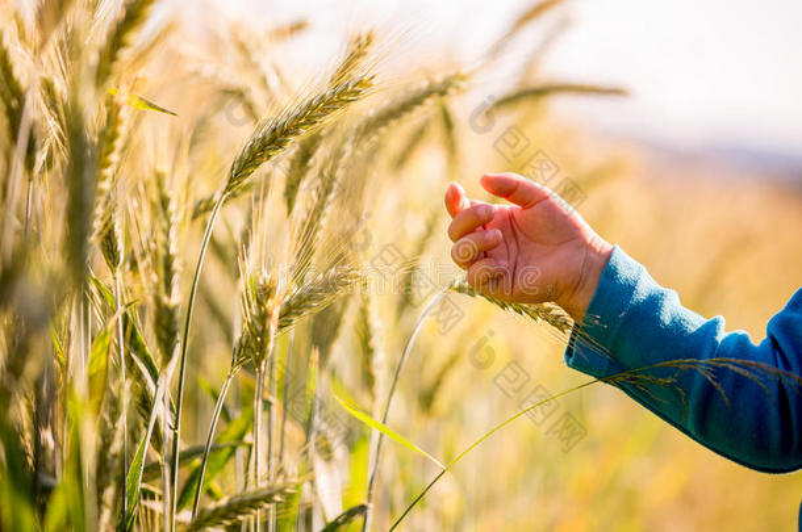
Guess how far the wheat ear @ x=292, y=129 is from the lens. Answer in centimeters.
It's roughly 35 cm from the lens.
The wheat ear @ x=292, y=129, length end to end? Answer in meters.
Approximately 0.10 m.
